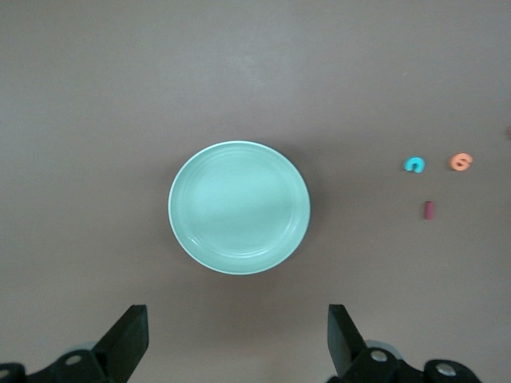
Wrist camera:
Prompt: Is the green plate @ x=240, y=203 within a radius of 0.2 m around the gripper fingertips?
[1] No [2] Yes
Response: [1] No

